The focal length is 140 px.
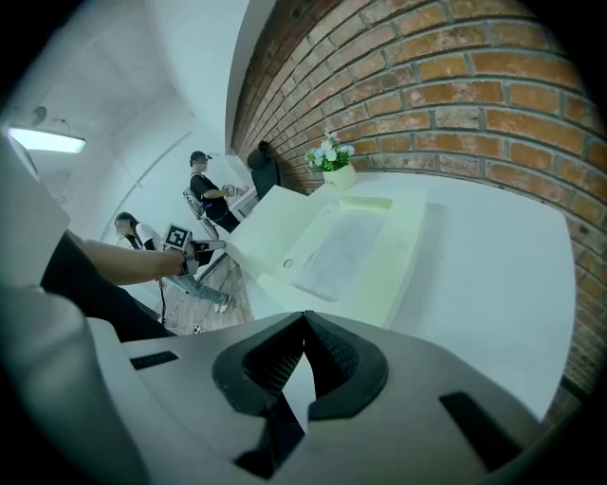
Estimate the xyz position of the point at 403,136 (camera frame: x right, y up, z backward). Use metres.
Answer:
(0.283, 0.303, -0.308)

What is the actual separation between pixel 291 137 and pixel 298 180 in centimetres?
37.0

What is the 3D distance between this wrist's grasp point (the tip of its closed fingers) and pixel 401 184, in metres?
0.457

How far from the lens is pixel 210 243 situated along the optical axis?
0.412 metres

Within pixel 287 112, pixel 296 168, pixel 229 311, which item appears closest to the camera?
pixel 287 112

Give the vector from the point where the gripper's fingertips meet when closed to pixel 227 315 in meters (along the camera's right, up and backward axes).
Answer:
(-0.935, -0.841, -1.416)

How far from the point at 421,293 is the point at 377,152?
46.0cm

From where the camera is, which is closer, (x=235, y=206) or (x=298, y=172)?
(x=298, y=172)

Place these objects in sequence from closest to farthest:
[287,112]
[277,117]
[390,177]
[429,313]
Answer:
[429,313] → [390,177] → [287,112] → [277,117]

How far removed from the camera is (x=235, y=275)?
6.661 ft

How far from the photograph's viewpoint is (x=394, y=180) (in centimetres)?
39.7

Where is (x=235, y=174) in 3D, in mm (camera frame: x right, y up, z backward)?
(-1147, 1135, -2139)

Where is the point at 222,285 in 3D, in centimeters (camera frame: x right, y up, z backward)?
(-128.1, -67.1, -202.5)

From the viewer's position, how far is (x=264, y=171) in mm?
1080

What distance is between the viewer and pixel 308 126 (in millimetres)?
556

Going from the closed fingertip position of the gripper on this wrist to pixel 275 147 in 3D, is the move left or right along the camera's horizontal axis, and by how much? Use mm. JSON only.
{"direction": "left", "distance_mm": 206}

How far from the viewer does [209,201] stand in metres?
1.377

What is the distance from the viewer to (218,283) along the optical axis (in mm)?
2123

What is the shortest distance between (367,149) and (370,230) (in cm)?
33.2

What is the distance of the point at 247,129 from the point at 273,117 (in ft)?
1.836

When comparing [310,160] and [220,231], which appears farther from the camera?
[220,231]

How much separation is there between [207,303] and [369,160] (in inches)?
99.62

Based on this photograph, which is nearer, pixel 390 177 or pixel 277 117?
pixel 390 177

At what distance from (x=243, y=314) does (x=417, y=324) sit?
1678mm

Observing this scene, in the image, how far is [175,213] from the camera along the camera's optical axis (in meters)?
1.976

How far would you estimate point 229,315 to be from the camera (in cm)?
149.9

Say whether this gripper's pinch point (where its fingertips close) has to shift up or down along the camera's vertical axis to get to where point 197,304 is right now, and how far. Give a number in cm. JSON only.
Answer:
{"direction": "down", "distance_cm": 96.8}
